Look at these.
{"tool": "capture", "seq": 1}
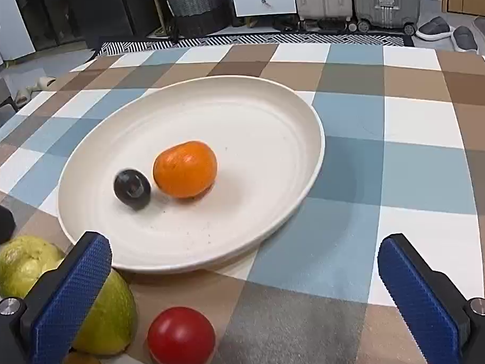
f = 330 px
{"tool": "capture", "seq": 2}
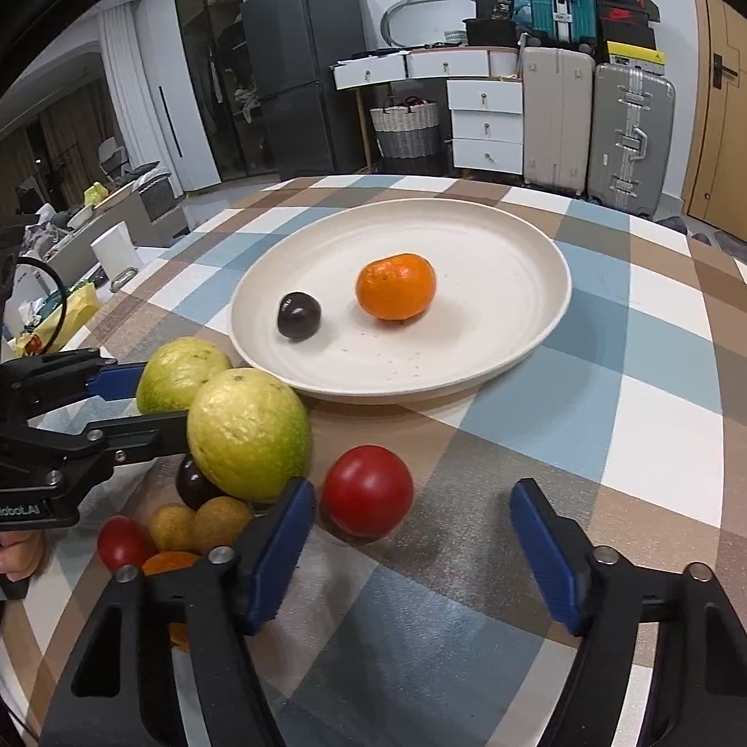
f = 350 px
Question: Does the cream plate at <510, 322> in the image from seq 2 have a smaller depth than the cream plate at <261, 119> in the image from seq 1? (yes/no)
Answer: Yes

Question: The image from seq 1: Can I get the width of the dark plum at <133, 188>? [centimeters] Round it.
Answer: 3 cm

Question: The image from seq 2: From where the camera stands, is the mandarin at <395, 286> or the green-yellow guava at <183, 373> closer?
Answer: The green-yellow guava

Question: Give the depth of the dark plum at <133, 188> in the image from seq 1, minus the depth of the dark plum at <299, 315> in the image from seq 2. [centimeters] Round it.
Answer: 3 cm

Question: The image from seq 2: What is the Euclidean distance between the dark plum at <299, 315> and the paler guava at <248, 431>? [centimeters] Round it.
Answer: 9 cm

